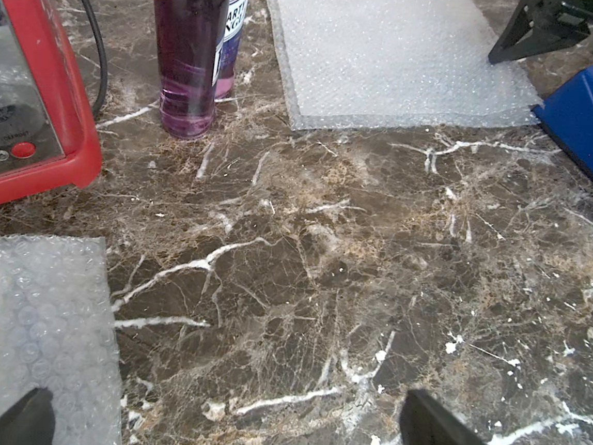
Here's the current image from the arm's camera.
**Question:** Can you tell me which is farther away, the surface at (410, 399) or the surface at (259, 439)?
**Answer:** the surface at (259, 439)

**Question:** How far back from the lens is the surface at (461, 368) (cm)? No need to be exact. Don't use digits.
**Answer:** thirty-two centimetres

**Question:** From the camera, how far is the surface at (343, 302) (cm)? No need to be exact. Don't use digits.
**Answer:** thirty-one centimetres

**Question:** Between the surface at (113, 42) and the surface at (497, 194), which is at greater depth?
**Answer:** the surface at (497, 194)

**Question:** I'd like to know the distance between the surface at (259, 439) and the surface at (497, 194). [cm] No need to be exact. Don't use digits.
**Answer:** thirty-four centimetres

